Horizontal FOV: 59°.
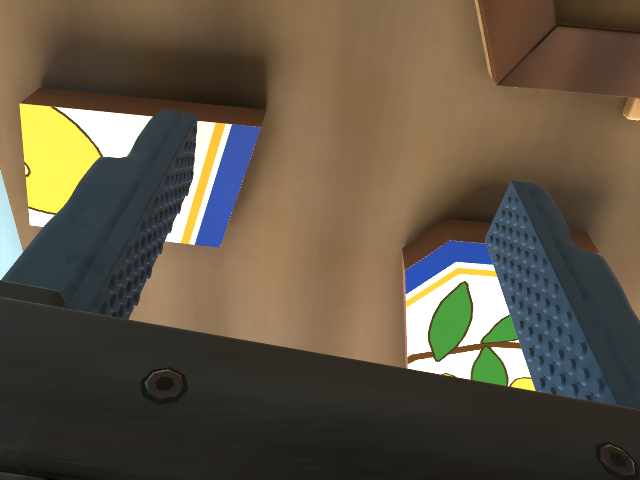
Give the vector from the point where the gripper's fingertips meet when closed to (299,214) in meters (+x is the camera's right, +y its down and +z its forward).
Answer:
(-0.015, 0.007, 0.048)

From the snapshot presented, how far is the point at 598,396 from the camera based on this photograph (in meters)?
0.10

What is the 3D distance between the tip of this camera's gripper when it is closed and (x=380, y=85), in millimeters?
38

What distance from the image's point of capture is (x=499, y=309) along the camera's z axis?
20.3 cm

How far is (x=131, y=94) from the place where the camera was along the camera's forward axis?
17.7cm

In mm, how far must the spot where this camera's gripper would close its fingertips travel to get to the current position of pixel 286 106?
40

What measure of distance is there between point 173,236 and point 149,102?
44 mm

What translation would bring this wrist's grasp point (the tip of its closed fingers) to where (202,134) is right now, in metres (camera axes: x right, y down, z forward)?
(-0.043, -0.015, 0.017)

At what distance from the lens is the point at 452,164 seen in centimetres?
18.6

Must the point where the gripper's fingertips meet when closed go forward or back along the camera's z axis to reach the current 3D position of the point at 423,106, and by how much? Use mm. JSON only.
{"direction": "forward", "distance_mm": 23}

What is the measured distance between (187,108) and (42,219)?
0.210 feet

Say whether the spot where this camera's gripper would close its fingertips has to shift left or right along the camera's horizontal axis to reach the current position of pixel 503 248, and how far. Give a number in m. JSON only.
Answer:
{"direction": "right", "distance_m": 0.039}

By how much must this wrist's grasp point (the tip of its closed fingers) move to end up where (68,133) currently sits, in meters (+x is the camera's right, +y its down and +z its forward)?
(-0.084, -0.016, 0.019)

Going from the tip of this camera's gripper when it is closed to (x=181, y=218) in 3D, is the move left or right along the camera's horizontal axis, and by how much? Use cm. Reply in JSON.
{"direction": "left", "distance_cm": 5.4}

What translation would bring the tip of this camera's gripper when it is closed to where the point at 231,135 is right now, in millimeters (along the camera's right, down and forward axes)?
(-34, -15, 17)

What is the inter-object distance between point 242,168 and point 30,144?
0.07m

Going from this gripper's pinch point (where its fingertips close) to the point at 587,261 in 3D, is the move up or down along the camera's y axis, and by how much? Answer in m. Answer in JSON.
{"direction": "down", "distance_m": 0.021}

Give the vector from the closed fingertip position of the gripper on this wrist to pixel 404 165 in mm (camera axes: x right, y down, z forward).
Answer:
(20, -8, 35)

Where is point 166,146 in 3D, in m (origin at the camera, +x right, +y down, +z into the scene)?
(-0.034, -0.021, 0.126)

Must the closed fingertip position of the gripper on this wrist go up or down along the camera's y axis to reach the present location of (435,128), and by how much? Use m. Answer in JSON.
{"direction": "up", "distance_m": 0.019}
